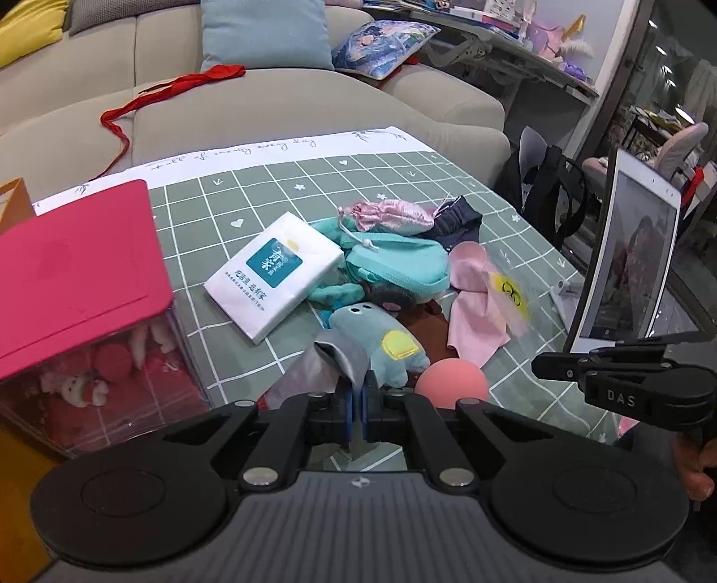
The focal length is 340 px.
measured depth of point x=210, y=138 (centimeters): 48
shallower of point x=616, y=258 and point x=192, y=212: point x=616, y=258
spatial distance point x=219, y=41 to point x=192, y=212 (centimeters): 78
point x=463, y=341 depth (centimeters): 28
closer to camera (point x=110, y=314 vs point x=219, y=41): point x=110, y=314
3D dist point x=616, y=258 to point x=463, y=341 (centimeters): 17
